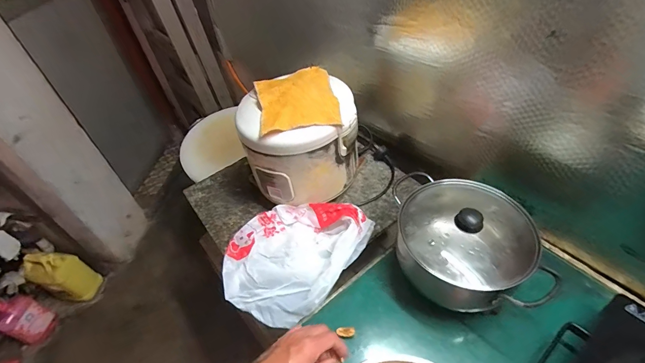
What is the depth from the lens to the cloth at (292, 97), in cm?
69.3
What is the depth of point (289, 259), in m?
0.665
